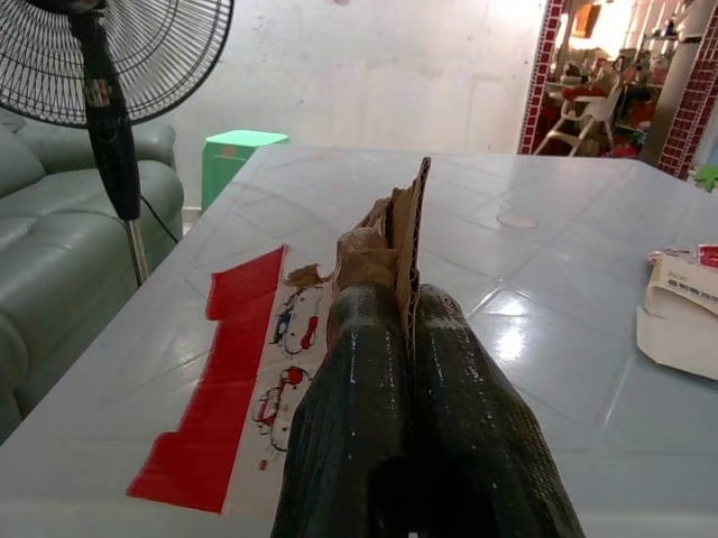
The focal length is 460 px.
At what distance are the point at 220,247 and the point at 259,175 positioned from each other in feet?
0.882

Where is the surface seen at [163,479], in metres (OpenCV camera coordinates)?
(-0.093, 0.098, 0.213)

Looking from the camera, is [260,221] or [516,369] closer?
[516,369]

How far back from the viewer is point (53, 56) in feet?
2.055

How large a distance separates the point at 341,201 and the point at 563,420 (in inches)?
16.33

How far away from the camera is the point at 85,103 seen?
66.3 centimetres

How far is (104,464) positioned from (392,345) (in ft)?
0.704

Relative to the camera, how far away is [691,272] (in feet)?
1.243

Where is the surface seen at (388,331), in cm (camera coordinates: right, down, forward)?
(0.4, 1.0, 7.2)

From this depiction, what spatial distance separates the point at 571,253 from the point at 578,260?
1.6cm

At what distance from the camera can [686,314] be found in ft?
1.139

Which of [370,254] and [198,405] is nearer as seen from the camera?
[370,254]

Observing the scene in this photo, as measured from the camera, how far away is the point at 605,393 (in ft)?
0.895

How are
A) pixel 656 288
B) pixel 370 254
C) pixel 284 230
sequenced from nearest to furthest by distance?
pixel 370 254, pixel 656 288, pixel 284 230

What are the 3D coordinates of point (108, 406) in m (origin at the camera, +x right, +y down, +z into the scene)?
(-0.143, 0.077, 0.256)

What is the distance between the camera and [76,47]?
0.642 meters

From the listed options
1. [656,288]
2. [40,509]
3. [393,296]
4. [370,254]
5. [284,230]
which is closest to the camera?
[393,296]

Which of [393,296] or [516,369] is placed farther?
[516,369]

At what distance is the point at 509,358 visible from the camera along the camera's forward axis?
303 millimetres

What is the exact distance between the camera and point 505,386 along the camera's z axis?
6.5 cm

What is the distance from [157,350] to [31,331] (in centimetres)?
83.4

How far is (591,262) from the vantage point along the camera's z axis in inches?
17.44

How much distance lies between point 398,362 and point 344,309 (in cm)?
1.8
